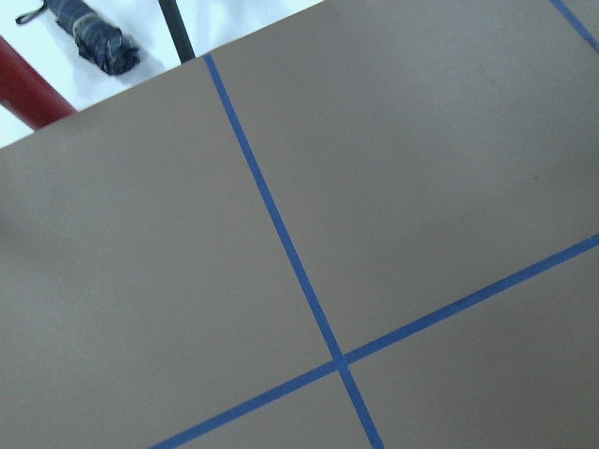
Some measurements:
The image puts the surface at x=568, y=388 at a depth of 15.0 inches.
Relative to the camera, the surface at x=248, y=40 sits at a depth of 21.3 inches.
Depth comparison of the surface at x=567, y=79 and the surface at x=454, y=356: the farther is the surface at x=567, y=79.
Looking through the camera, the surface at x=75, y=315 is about 18.0 inches away.
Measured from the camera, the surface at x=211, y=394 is 16.4 inches away.
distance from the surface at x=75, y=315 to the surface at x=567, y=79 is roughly 23.1 inches
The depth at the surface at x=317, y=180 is 18.6 inches.
